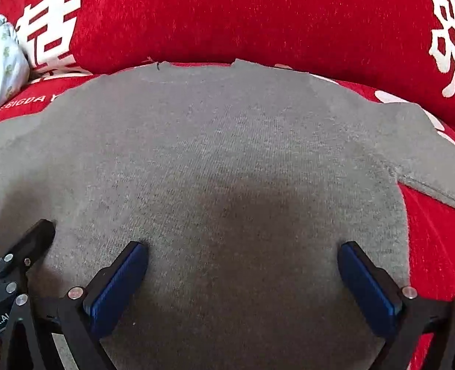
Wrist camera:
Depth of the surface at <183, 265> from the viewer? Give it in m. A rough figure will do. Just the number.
0.11
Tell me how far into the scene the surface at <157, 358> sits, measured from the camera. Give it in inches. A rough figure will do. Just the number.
3
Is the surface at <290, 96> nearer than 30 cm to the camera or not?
Yes.
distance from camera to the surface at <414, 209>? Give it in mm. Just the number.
121
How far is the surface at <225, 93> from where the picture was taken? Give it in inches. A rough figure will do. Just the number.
9
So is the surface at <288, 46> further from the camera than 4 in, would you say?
Yes.
